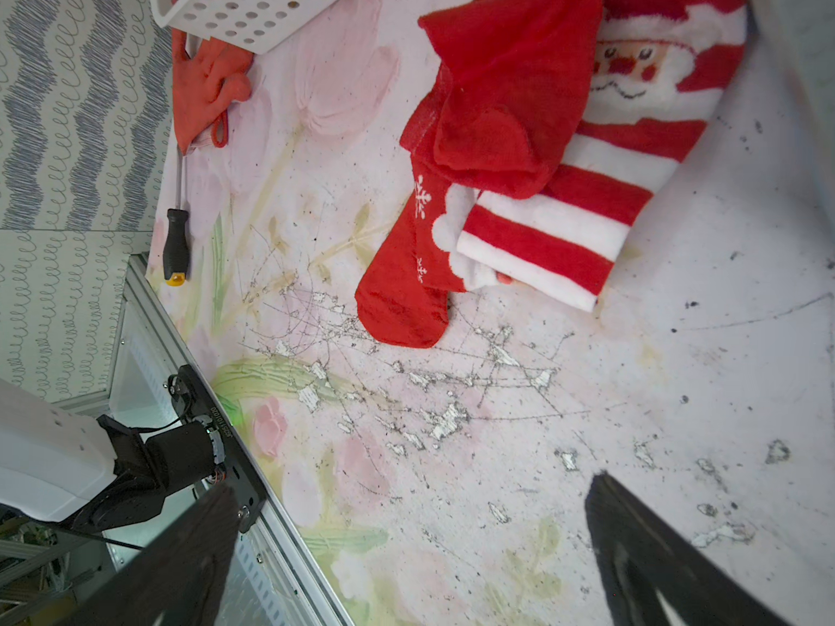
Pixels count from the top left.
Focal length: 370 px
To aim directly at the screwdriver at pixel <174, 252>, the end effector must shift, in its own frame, down.
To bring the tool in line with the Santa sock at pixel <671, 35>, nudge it right.
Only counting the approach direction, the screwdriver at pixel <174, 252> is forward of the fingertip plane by 34.3 cm.
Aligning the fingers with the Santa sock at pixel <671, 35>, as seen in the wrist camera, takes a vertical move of 11.0 cm up.
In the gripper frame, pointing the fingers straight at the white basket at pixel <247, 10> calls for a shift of 11.9 cm left and 14.1 cm up.
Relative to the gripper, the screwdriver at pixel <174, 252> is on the left.
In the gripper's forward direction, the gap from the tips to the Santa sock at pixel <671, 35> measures 12.4 cm.
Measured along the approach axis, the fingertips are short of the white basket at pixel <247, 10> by 26.0 cm.
